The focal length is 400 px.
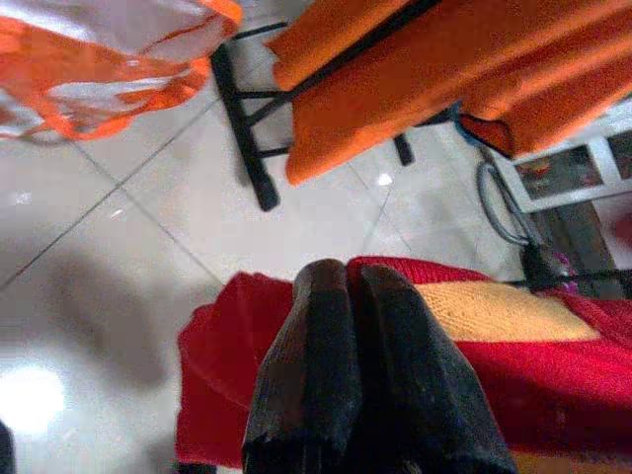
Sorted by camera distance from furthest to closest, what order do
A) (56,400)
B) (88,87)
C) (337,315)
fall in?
(56,400), (88,87), (337,315)

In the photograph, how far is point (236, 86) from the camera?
82.5cm

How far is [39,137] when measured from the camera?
22.49 inches

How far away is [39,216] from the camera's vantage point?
56.5cm

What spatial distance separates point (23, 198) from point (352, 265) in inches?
24.54

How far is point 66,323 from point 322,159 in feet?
1.48

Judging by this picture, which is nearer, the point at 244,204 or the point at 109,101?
the point at 109,101

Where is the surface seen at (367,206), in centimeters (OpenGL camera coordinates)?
(13.5, 8.3, -111.2)

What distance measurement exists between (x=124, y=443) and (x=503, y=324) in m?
0.65

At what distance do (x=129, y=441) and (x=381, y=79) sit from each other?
2.157 feet

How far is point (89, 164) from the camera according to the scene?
2.028ft

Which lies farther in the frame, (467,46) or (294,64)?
(294,64)

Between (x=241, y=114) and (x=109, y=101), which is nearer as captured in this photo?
(x=109, y=101)

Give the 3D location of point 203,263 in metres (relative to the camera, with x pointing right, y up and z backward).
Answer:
(-0.209, -0.048, -0.730)

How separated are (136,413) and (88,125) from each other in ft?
1.38

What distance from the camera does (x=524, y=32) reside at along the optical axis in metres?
0.47

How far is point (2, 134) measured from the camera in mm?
498

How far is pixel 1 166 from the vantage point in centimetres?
54.0

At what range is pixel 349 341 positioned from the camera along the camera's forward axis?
2.46 inches

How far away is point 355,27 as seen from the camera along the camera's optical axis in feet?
1.95

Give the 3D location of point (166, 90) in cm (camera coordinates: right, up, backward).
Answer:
(-18.4, 17.7, -48.2)

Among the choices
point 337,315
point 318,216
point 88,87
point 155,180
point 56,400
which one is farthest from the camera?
point 318,216

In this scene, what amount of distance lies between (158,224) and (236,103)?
303 millimetres
